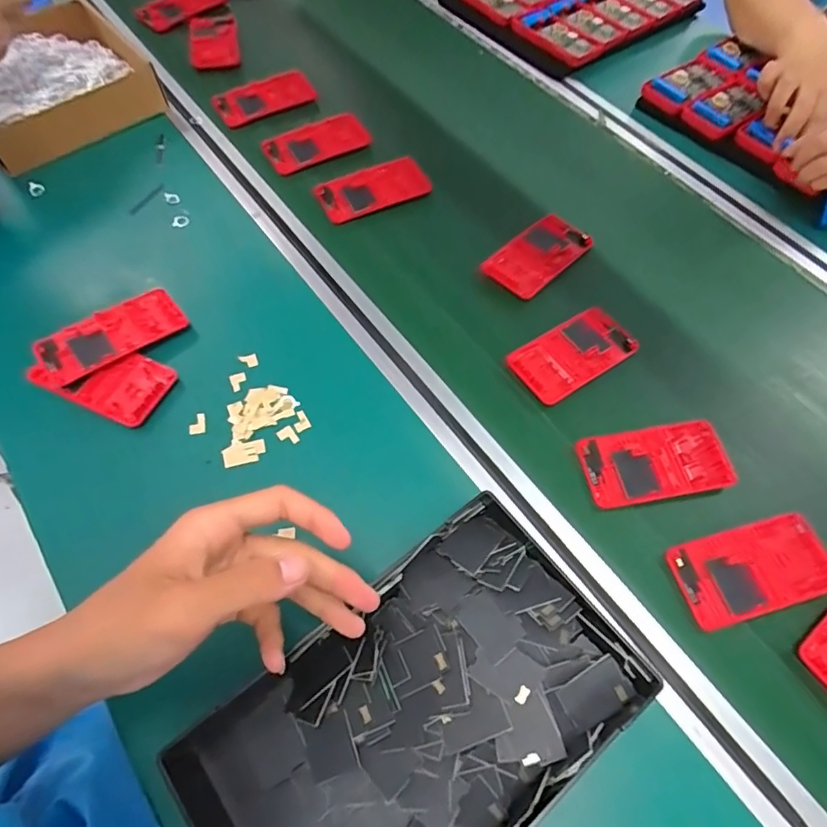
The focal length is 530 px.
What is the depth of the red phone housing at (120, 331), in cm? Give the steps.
Endpoints: (42, 367), (175, 303)
Actual span ≈ 13.4 cm
Apparent span = sqrt((175 - 42)^2 + (367 - 303)^2) = 148 px
Distance = focal length * actual span / apparent span = 530 * 13.4 / 148 = 48.0 cm
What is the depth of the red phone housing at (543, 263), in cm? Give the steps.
Endpoints: (500, 285), (572, 225)
Actual span ≈ 9.9 cm
Apparent span = sqrt((572 - 500)^2 + (285 - 225)^2) = 94 px
Distance = focal length * actual span / apparent span = 530 * 9.9 / 94 = 55.8 cm
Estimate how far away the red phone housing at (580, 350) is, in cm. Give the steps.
Endpoints: (524, 384), (618, 323)
Actual span ≈ 10.6 cm
Apparent span = sqrt((618 - 524)^2 + (384 - 323)^2) = 112 px
Distance = focal length * actual span / apparent span = 530 * 10.6 / 112 = 50.2 cm
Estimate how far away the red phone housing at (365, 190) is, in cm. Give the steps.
Endpoints: (321, 207), (423, 172)
Actual span ≈ 12.1 cm
Apparent span = sqrt((423 - 321)^2 + (207 - 172)^2) = 108 px
Distance = focal length * actual span / apparent span = 530 * 12.1 / 108 = 59.4 cm
